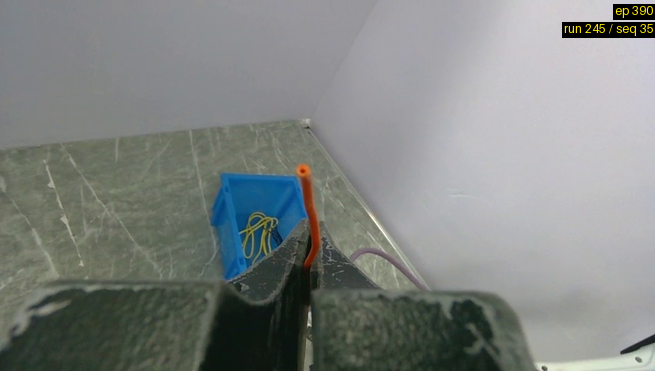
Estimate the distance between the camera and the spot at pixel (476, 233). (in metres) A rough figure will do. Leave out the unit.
0.74
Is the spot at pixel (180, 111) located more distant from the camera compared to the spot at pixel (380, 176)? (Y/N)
N
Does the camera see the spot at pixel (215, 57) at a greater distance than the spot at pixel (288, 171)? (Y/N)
N
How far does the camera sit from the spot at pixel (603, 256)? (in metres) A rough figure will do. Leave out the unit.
0.59
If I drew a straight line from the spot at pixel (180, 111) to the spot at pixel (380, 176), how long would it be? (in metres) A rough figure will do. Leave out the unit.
0.51
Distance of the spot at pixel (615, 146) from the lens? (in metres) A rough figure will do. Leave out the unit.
0.54
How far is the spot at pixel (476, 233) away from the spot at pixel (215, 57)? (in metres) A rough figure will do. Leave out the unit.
0.67
